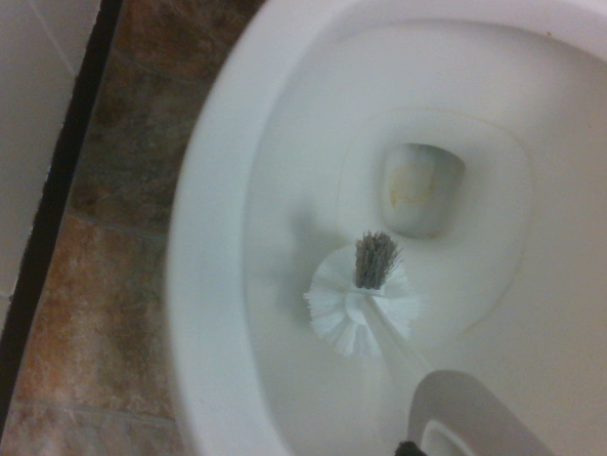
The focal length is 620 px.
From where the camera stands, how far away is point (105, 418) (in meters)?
0.722

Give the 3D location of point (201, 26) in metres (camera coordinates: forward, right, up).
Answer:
(0.828, -0.136, 0.268)

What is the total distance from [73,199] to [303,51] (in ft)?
1.619

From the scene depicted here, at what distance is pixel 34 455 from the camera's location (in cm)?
70.4

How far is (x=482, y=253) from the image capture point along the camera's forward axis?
0.562m

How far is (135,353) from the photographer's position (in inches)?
29.23

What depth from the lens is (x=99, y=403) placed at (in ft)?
2.381

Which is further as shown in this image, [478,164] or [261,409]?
[478,164]

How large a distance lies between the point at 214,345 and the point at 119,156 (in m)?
0.509

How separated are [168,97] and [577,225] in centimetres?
51.8

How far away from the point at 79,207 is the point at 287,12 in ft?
1.617

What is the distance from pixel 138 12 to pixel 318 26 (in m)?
0.536

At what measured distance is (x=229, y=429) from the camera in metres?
0.327

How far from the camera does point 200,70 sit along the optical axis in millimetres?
809

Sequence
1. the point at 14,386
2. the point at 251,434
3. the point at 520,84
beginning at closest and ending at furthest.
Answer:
the point at 251,434 < the point at 520,84 < the point at 14,386

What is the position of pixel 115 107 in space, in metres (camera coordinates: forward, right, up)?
(0.792, -0.239, 0.153)

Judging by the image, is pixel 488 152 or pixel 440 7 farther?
pixel 488 152

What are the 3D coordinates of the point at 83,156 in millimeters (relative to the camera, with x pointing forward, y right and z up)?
(772, -272, 89)

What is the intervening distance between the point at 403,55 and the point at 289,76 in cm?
15.6

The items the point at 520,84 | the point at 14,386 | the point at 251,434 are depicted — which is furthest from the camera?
the point at 14,386

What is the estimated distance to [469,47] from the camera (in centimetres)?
47.7

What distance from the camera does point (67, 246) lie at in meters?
0.754

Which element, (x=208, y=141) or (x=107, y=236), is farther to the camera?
(x=107, y=236)
